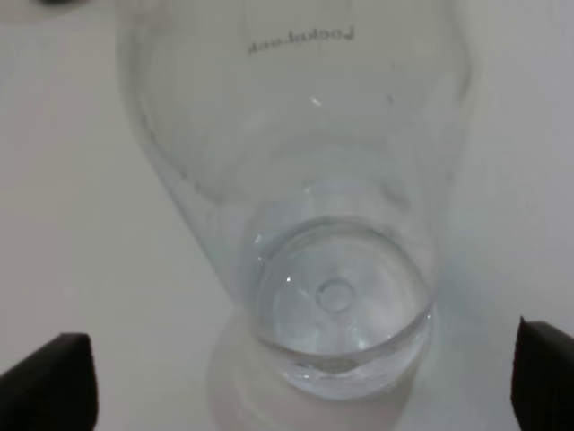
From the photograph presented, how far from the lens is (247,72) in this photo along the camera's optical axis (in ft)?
0.89

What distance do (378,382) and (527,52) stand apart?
0.17 m

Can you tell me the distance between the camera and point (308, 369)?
17.8cm

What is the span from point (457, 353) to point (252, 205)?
97 mm

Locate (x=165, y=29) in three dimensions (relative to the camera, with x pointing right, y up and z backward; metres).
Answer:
(-0.066, 0.105, -0.302)

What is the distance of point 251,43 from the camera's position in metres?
0.28

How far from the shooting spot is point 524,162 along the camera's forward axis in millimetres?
211

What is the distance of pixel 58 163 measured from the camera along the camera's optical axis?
257mm

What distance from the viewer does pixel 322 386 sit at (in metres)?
0.17

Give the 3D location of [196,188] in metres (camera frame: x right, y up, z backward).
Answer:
(-0.038, 0.013, -0.233)

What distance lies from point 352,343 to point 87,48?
0.753ft

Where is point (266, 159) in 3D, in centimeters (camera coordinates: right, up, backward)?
(-0.8, 2.6, -23.4)

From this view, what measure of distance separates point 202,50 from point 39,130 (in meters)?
0.09

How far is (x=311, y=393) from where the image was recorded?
17.4 cm

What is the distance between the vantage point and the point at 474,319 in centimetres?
17.9

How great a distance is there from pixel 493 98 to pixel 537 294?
9.3 centimetres

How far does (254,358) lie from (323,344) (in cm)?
2.4

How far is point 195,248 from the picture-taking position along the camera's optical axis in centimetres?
21.7
